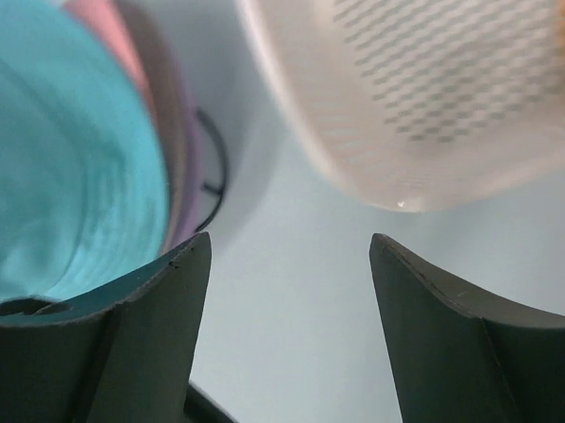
Query: From the camera's view, if the gripper moved a little leftward, would the space between it and the teal hat at (77,196) get larger or smaller?
Result: smaller
Query: Would an arrow drawn from the gripper pointing away from the teal hat at (77,196) aim to the left or right?
Result: right
